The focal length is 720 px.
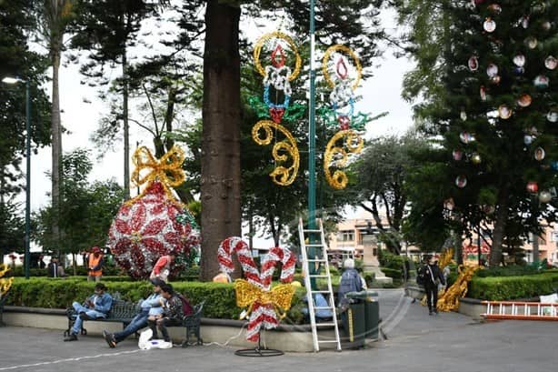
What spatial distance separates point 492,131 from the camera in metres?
23.8

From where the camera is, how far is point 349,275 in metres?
13.7

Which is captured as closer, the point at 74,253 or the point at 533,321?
the point at 533,321

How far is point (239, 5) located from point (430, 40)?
60.6 ft

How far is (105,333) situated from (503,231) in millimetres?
15181

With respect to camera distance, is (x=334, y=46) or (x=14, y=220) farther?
(x=14, y=220)

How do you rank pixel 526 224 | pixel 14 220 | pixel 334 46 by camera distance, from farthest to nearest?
1. pixel 14 220
2. pixel 526 224
3. pixel 334 46

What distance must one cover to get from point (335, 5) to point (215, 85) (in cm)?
352

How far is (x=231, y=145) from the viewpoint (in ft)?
59.0

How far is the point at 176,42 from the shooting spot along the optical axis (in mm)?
19750

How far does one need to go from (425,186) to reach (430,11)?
10433 millimetres

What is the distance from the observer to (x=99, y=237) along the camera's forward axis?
29328 mm

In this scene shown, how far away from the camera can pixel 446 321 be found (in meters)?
18.8

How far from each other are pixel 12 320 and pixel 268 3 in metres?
10.6

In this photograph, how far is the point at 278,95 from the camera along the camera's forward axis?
55.0 ft

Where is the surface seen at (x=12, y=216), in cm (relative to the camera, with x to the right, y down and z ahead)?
(-1442, 162, 3906)

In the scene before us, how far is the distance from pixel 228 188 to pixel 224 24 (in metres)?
4.09

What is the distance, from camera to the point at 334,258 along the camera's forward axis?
1451 centimetres

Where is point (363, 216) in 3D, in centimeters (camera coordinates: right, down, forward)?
(690, 244, 5869)

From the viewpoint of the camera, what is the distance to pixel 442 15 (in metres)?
31.5

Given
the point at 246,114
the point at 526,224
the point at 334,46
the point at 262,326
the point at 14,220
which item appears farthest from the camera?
the point at 14,220

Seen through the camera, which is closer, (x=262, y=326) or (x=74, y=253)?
(x=262, y=326)

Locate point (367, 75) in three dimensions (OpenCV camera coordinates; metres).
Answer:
(2.39, -2.99, 19.45)
